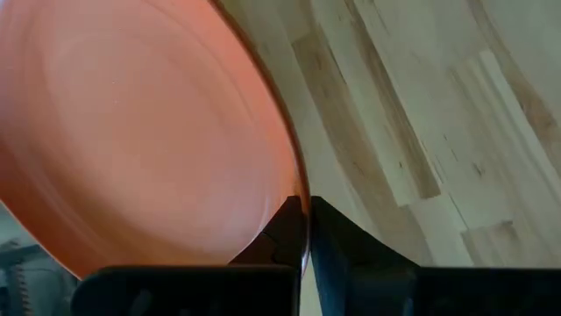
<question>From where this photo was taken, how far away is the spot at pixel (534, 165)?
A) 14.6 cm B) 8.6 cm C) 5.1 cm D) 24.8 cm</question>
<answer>D</answer>
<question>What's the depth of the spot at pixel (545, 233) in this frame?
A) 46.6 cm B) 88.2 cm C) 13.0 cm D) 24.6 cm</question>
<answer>D</answer>
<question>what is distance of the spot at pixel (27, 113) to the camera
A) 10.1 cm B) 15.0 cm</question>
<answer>B</answer>
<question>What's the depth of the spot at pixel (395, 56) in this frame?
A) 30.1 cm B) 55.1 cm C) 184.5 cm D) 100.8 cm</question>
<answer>A</answer>
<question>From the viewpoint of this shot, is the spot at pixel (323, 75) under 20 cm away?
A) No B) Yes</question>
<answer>A</answer>
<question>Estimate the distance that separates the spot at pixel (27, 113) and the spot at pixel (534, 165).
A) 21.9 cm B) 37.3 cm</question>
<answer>B</answer>
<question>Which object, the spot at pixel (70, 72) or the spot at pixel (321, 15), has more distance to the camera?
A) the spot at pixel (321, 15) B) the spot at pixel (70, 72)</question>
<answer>A</answer>
